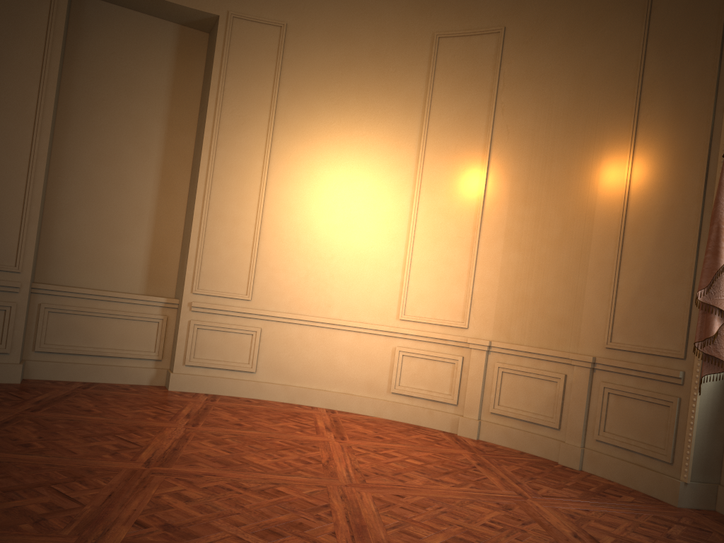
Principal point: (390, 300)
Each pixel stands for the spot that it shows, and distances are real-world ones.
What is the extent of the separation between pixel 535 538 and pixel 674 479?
5.07 ft

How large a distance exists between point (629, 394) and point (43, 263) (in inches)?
213

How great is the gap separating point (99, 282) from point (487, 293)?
12.6 feet

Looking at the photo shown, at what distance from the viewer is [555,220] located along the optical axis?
5.33 meters

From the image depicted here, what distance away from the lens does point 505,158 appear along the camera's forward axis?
5700 mm

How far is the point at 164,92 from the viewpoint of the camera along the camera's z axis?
6.49m

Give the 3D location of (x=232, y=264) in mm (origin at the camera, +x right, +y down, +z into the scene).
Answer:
(-1584, -363, 6257)

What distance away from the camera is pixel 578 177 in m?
5.21

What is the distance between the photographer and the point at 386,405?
605 centimetres

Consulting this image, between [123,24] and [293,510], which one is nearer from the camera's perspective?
[293,510]

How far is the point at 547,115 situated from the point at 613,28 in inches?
32.8

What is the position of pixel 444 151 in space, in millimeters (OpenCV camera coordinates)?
(513, -1428, 6019)

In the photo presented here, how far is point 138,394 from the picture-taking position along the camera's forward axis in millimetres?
5689

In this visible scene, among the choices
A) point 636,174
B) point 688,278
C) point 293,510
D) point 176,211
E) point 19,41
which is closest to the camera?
point 293,510

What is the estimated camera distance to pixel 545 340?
5284 millimetres

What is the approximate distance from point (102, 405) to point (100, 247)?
6.38 ft

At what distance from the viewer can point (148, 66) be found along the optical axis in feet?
21.0

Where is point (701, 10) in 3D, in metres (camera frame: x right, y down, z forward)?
(2.21, -2.06, 4.47)

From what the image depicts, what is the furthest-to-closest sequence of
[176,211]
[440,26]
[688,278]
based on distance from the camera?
[176,211] > [440,26] > [688,278]

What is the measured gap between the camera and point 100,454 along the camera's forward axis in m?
3.68

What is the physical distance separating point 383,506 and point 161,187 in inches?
179

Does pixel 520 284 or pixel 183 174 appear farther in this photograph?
pixel 183 174

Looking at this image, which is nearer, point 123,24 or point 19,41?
point 19,41
